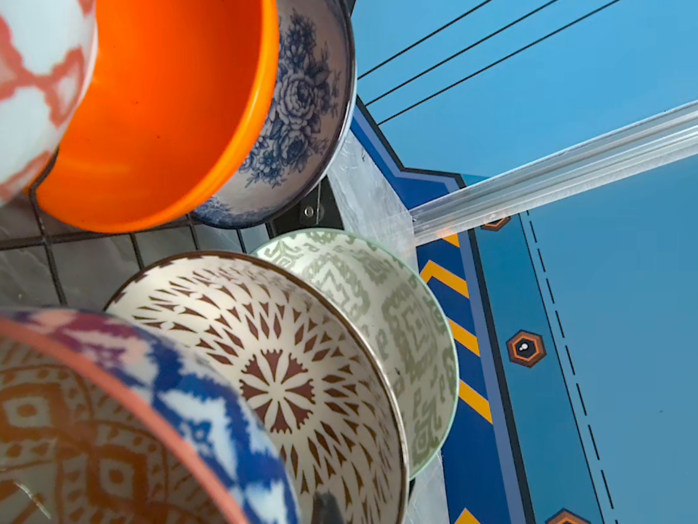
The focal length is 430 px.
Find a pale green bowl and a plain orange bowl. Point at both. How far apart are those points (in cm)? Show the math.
Pale green bowl: pixel (408, 328), depth ≈ 19.5 cm
Plain orange bowl: pixel (166, 71), depth ≈ 15.2 cm
Gap in the image plane ≈ 13.3 cm
Depth gap = 19.5 - 15.2 = 4.3 cm
Straight-line distance = √(gap in the image plane² + depth gap²) = √(13.3² + 4.3²) = 14.0 cm
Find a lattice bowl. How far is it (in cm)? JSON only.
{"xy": [277, 386], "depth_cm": 17.5}
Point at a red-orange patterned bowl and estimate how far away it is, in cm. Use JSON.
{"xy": [21, 465], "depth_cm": 11.8}
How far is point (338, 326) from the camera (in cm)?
14.4
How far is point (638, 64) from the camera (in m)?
0.480
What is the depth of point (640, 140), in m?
0.541
